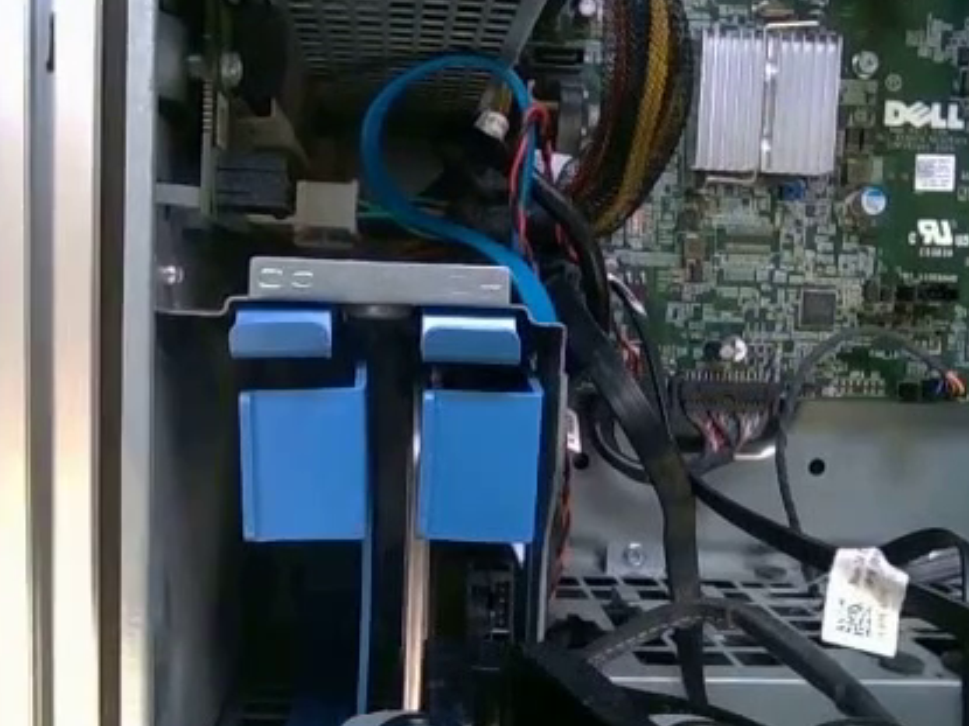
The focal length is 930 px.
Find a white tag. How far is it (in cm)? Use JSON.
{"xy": [869, 587], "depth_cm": 15.5}
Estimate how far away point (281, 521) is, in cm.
15.8
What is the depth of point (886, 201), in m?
0.294
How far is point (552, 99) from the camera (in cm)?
27.5
